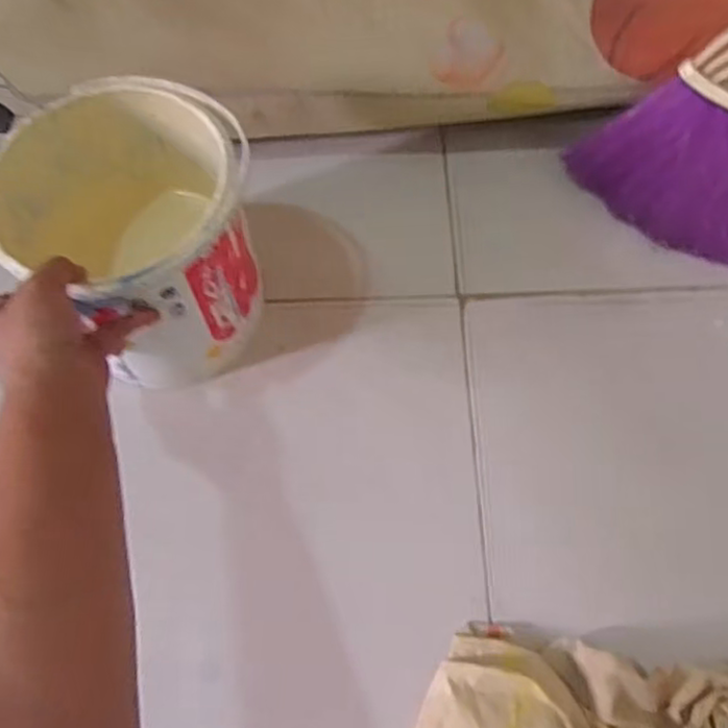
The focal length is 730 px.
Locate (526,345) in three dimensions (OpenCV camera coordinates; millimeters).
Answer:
(149, -18, 674)

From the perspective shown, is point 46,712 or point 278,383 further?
point 278,383

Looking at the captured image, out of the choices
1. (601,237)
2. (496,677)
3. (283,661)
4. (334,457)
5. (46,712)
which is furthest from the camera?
(601,237)

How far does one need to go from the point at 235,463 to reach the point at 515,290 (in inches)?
12.06

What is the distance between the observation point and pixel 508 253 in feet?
2.312

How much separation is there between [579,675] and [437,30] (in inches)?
20.55

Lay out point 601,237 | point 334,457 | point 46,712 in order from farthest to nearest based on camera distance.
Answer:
point 601,237 > point 334,457 > point 46,712

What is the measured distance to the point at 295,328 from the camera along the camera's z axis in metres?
0.666

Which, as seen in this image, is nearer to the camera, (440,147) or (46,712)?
(46,712)

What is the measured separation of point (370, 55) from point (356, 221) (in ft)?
0.523

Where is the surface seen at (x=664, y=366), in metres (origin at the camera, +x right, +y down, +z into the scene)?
(0.273, 0.001, 0.666)

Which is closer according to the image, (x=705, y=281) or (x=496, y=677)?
(x=496, y=677)

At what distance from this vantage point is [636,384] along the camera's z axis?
0.666 meters

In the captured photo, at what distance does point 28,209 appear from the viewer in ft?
1.883

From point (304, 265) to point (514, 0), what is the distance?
0.957ft

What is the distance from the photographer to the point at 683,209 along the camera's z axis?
68.3cm

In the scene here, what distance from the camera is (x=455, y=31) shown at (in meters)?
0.612

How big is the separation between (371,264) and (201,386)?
0.202 meters

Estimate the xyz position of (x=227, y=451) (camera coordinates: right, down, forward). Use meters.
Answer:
(-0.118, 0.074, 0.625)

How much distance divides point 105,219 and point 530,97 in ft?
1.351

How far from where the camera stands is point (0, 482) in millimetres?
358

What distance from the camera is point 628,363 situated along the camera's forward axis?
67.1 centimetres

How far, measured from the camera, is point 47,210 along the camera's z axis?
59.8cm
